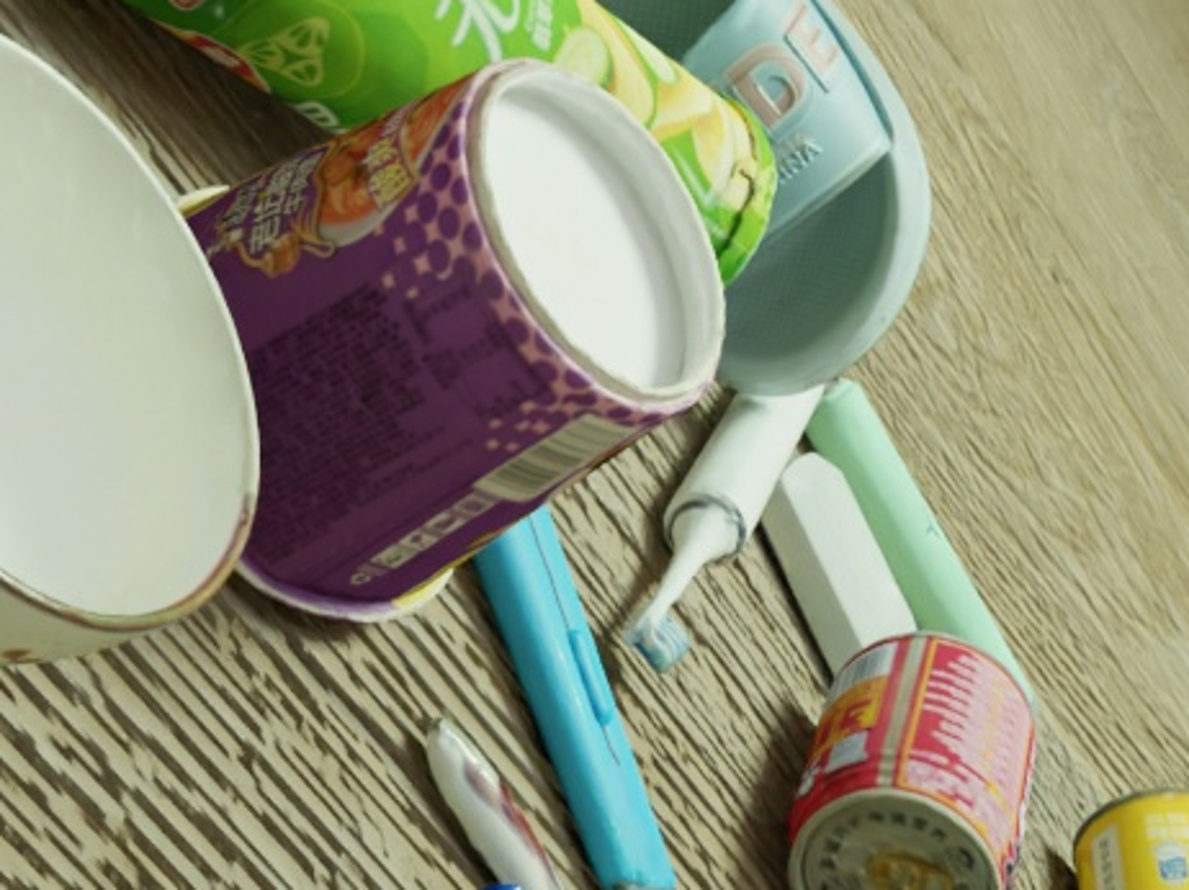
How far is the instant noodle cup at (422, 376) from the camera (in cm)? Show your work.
Edge pixels: (243, 543), (724, 322)
True size ≈ 11.7 cm
Size in the image = sqrt((724 - 243)^2 + (543 - 322)^2) = 529 px
Focal length ≈ 2360 px
Depth = focal length * true size / size in the image = 2360 * 11.7 / 529 = 52.2 cm
